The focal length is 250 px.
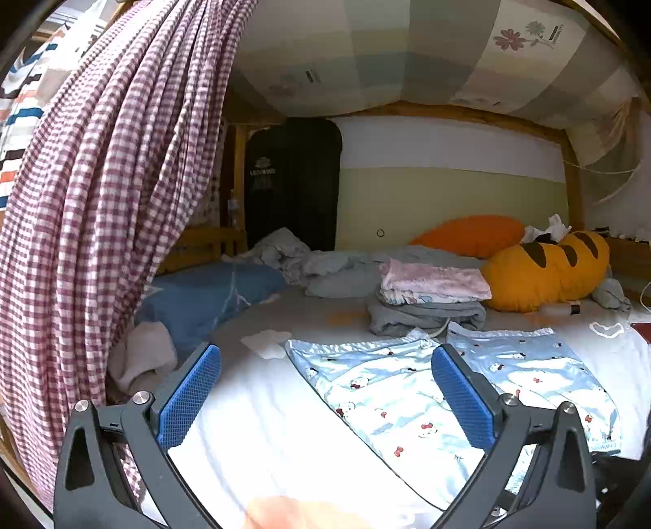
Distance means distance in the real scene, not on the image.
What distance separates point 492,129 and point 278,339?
1.452m

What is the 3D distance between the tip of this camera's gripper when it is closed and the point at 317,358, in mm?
323

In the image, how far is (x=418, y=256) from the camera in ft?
3.116

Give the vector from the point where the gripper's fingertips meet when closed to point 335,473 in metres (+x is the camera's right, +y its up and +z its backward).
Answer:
(0.012, -0.161, -0.052)

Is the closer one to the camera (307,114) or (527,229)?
(527,229)

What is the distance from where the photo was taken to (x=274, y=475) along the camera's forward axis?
0.578 ft

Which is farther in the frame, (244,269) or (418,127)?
(418,127)

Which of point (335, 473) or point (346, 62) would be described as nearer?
point (335, 473)

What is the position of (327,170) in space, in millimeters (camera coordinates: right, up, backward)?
(15, 488, -1148)

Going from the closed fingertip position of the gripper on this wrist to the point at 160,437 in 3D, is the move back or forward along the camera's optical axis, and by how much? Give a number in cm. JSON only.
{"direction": "back", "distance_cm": 7.9}

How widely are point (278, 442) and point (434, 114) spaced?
1427 millimetres

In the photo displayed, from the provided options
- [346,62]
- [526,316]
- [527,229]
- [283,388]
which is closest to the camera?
[283,388]

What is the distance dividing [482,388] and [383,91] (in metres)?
1.121

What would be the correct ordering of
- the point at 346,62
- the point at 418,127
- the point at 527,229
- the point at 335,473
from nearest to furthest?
the point at 335,473
the point at 346,62
the point at 527,229
the point at 418,127

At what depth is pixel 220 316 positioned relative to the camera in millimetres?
585

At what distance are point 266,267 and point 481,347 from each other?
31.41 inches

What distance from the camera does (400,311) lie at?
55.4 cm

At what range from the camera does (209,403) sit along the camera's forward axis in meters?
0.275

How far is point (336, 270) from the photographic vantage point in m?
0.960

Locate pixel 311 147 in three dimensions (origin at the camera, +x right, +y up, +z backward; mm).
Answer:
(-63, 609, -1125)

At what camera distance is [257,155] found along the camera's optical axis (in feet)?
3.933

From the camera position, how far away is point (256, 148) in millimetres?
1200

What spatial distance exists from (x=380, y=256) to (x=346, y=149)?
601 mm

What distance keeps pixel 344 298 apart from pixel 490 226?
0.789 metres

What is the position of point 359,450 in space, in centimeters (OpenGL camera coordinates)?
(3.7, -19.1, -21.3)

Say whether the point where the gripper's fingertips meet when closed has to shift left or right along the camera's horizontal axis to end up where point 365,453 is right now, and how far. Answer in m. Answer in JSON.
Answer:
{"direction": "right", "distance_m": 0.044}

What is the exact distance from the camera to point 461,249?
95.6 cm
